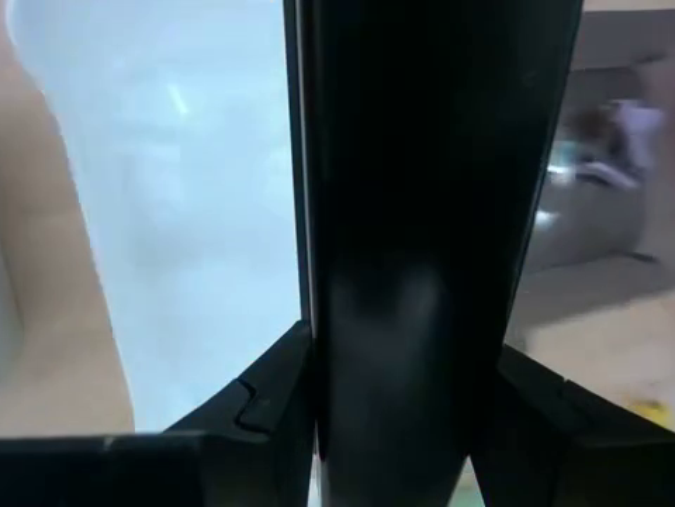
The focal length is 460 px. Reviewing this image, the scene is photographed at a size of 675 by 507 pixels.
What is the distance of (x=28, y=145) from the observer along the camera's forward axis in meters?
0.195

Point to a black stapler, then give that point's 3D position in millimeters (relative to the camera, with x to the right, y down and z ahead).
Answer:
(431, 213), at (13, -5, 63)

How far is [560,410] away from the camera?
0.210 feet

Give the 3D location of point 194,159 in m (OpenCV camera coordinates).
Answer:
(-0.067, -0.044, 0.215)

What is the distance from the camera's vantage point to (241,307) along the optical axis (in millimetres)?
233

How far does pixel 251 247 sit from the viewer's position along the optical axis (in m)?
0.230

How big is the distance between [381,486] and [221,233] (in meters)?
0.158

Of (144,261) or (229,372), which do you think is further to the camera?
(229,372)

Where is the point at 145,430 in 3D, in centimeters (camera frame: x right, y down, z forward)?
(-9.7, 8.9, 22.8)

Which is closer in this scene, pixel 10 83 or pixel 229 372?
pixel 10 83

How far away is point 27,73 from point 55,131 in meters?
0.025

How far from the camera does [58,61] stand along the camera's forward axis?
0.192m

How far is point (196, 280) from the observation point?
224mm

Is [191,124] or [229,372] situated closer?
[191,124]

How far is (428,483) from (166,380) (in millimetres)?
169

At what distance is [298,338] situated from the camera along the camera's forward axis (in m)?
0.092

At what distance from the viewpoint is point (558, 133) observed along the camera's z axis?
273 mm

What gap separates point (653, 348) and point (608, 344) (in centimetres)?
4.5
